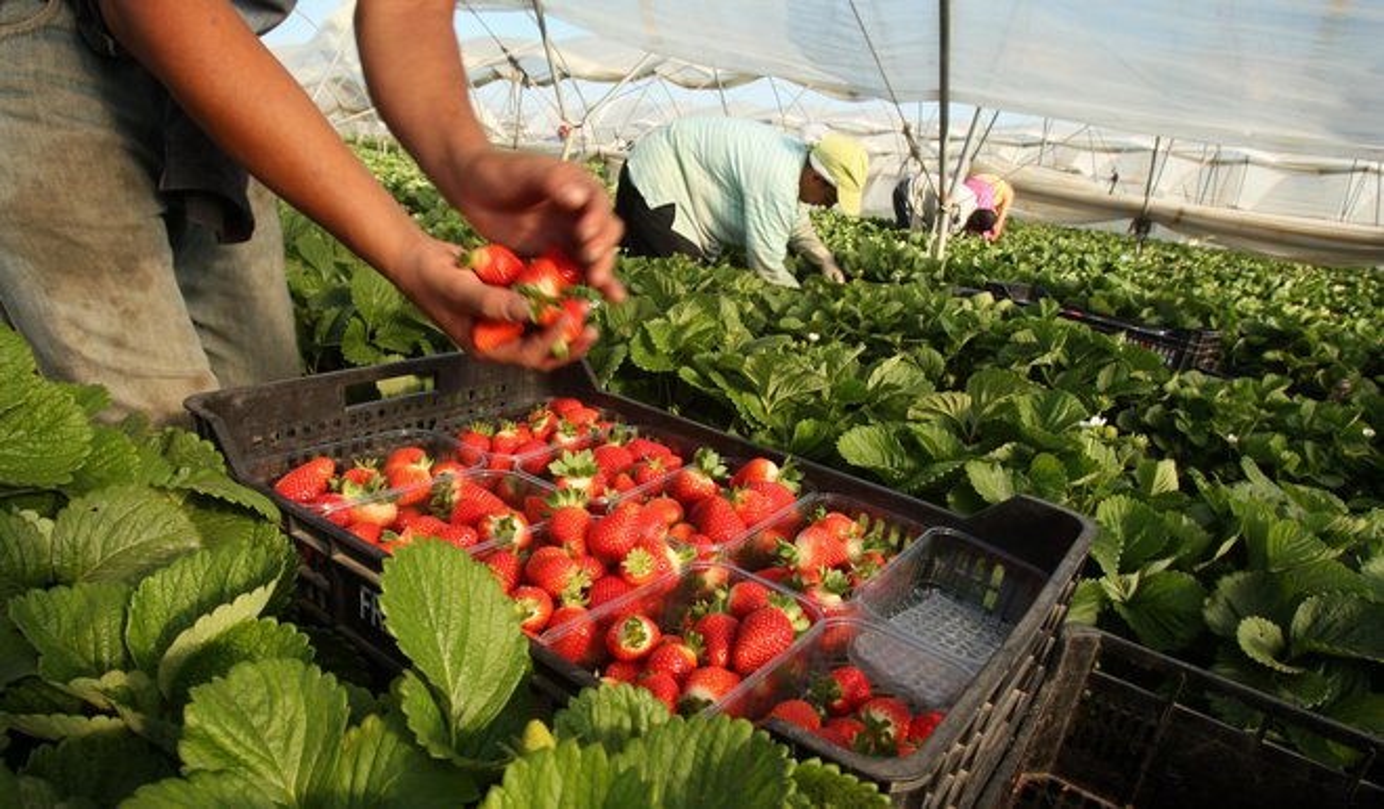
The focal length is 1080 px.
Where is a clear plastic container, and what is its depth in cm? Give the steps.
Position in the image: (953, 594)
Edges: (856, 592), (1034, 598)
Size in pixels = √((1034 - 856)² + (598 - 592)²) = 178 px
Real size ≈ 11.6 cm
Depth = focal length × real size / size in pixels = 1080 × 11.6 / 178 = 70.4 cm
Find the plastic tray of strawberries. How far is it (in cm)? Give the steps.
Position in the image: (682, 623)
Edges: (537, 661), (818, 610)
Size in pixels = √((818 - 537)² + (661 - 610)²) = 286 px
Real size ≈ 16.8 cm
Depth = focal length × real size / size in pixels = 1080 × 16.8 / 286 = 63.4 cm
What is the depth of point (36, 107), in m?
0.730
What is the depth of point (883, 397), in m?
1.013
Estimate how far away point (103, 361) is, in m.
0.779
